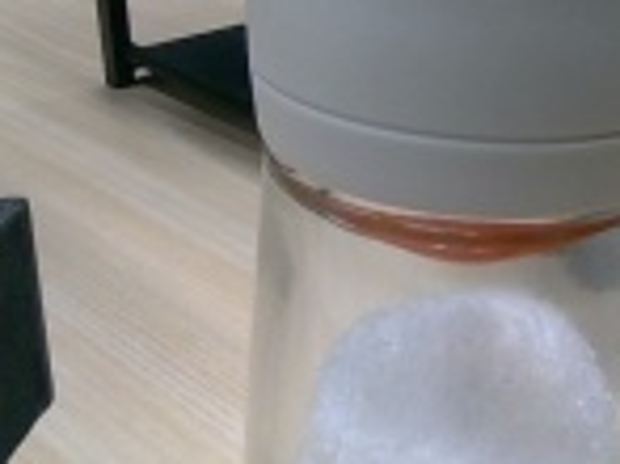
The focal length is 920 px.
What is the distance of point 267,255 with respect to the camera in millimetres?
121

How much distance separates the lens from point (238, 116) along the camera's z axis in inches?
15.35

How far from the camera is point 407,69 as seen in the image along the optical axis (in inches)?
3.54

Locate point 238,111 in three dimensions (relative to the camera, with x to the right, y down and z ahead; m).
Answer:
(-0.029, -0.051, 0.388)

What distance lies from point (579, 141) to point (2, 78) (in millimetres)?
390

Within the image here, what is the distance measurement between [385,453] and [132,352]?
0.501 feet

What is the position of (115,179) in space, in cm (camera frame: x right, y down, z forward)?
(-7.0, -2.0, 34.7)

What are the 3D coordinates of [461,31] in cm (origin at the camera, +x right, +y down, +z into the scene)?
(1.5, -1.9, 8.7)

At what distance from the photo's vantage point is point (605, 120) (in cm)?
9.1

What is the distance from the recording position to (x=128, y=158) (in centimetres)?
36.1

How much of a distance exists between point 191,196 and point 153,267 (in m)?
0.049

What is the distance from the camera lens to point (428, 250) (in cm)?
10.1

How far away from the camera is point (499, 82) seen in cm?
8.8

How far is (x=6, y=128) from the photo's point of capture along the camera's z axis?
389 mm

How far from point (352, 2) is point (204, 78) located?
12.57 inches

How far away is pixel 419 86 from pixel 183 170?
10.54 inches

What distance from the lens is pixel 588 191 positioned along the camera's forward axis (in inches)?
3.75
